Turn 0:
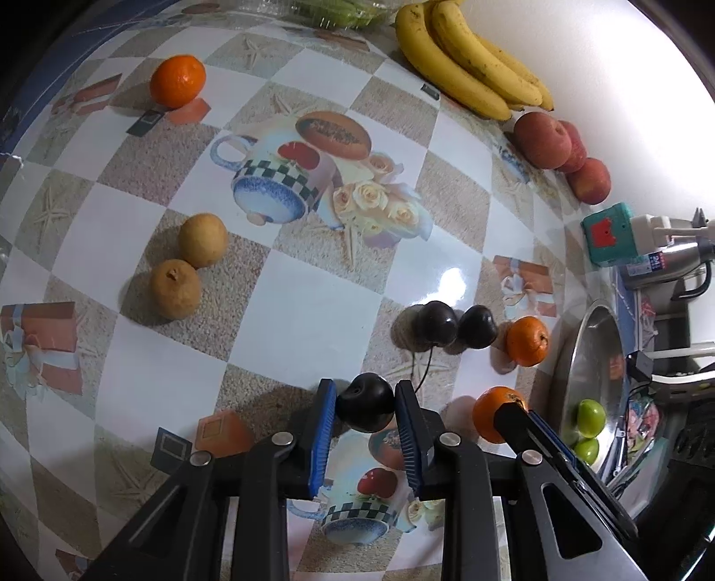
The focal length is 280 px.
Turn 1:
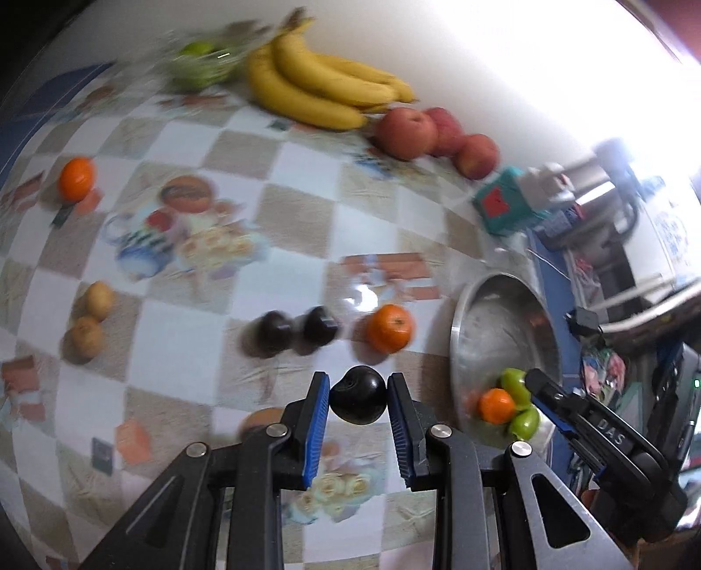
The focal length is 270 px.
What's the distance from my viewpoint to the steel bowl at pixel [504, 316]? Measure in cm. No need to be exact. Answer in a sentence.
The steel bowl at pixel [504, 316] sits 30 cm from the camera.
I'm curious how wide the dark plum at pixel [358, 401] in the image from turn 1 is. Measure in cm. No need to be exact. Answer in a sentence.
A grasp on the dark plum at pixel [358, 401] in the image from turn 1 requires a jaw opening of about 3 cm.
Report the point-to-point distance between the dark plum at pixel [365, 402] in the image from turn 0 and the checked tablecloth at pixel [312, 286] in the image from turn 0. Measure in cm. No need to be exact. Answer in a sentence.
The Euclidean distance from the dark plum at pixel [365, 402] in the image from turn 0 to the checked tablecloth at pixel [312, 286] in the image from turn 0 measures 6 cm.
